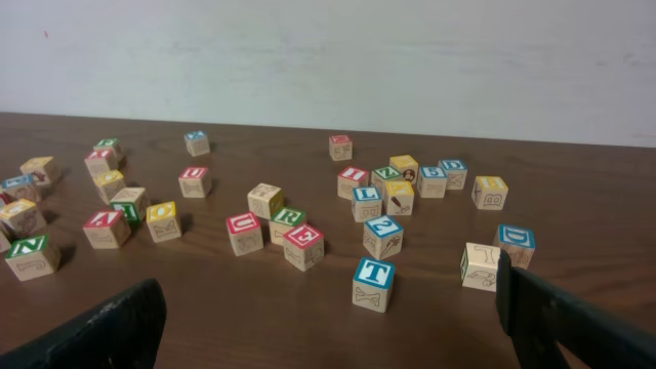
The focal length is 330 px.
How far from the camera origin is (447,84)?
1.814 ft

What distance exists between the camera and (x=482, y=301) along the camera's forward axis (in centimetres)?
29.4

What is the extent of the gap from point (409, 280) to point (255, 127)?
44.0 centimetres

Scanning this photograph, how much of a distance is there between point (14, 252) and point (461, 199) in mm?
487

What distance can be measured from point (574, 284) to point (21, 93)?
1029 mm

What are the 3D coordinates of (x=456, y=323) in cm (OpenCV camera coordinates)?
(11.0, 11.7, 27.6)

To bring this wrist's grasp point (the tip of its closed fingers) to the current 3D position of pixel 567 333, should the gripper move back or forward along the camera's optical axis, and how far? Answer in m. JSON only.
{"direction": "back", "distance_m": 0.024}

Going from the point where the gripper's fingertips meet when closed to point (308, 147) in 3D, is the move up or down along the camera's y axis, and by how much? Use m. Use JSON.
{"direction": "up", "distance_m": 0.096}

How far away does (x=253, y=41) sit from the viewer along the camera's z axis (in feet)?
1.884

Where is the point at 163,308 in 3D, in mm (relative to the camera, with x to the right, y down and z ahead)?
(-46, 36, 94)

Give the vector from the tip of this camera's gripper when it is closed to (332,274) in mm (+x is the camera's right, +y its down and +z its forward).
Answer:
(8, 54, 230)

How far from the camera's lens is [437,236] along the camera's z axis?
1.213 feet

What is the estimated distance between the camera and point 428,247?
0.354 meters

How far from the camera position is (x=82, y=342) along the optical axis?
0.207 ft

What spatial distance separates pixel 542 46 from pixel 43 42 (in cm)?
89.9

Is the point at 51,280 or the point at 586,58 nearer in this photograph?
the point at 51,280

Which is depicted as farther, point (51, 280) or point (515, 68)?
point (515, 68)

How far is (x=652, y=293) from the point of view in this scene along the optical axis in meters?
0.299

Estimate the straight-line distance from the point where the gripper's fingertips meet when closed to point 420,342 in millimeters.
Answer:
205

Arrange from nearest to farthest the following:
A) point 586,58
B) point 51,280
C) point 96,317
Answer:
point 96,317, point 51,280, point 586,58

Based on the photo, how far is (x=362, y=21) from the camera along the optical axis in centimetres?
52.9

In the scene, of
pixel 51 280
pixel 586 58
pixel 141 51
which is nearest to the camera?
pixel 51 280

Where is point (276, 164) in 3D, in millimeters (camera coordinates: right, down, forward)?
(-75, -29, 517)

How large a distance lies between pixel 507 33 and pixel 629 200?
285mm

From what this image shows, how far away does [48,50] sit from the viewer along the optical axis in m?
0.655

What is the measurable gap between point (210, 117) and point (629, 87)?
2.344ft

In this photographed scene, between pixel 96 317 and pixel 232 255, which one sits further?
pixel 232 255
